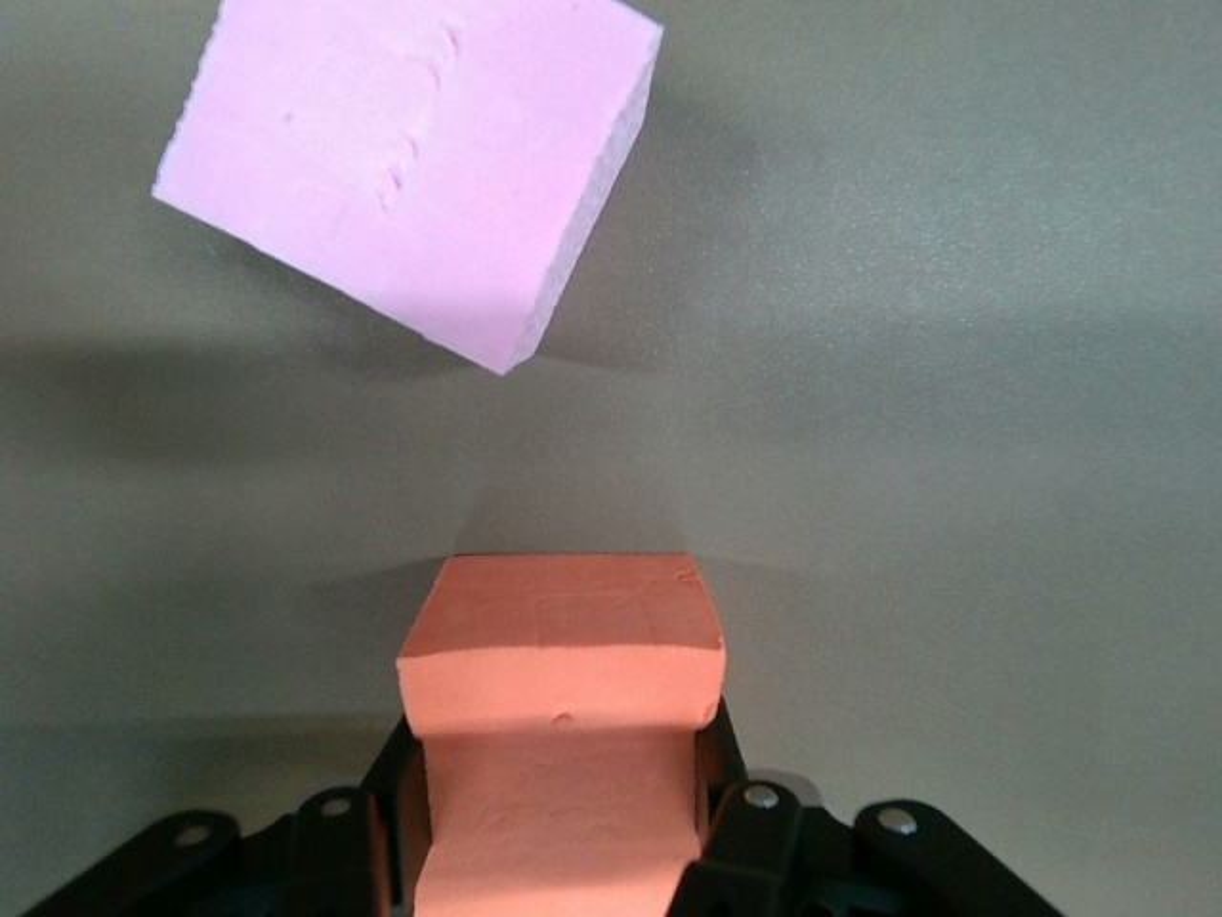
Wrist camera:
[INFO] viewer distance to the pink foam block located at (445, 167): 11.5 cm
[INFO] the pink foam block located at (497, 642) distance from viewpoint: 13.3 cm
